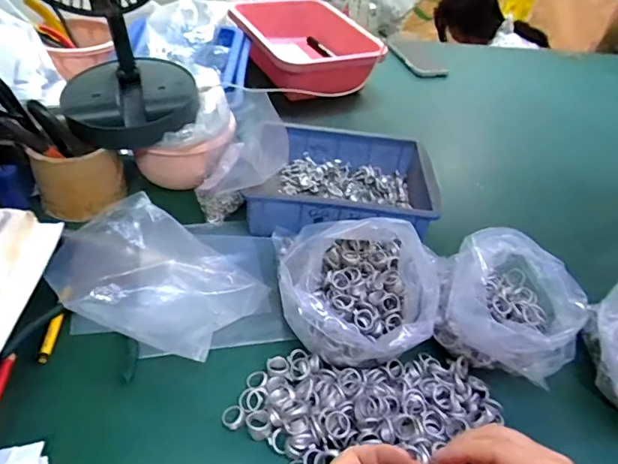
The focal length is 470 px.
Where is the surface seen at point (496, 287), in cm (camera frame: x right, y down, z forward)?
(19.4, 5.8, 48.7)

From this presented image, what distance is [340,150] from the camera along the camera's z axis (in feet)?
2.228

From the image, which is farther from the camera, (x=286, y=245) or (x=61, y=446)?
(x=286, y=245)

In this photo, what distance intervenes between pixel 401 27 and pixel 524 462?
2685mm

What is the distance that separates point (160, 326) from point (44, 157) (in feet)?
0.780

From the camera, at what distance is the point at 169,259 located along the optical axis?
515 millimetres

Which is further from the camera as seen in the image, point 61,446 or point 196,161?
point 196,161

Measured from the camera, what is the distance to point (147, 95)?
579 millimetres

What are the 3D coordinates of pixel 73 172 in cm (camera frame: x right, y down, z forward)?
(-26.7, -6.8, 53.7)

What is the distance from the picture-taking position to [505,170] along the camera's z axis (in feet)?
3.939

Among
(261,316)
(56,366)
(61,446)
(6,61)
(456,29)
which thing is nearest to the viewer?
(61,446)

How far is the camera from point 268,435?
405 millimetres

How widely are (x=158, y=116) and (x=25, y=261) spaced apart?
253 millimetres

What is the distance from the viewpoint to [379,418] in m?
0.402

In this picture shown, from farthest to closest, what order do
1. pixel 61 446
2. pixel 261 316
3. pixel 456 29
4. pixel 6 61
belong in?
pixel 456 29 → pixel 6 61 → pixel 261 316 → pixel 61 446

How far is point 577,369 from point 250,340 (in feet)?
1.083

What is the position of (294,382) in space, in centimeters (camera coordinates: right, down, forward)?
(-1.4, 14.3, 44.8)

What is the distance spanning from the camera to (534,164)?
1.093m

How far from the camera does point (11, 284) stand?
37.1 centimetres

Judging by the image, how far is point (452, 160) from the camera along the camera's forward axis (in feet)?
4.757

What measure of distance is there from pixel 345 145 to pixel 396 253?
0.220 metres

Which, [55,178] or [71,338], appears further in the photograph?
[55,178]

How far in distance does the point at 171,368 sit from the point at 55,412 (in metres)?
0.099
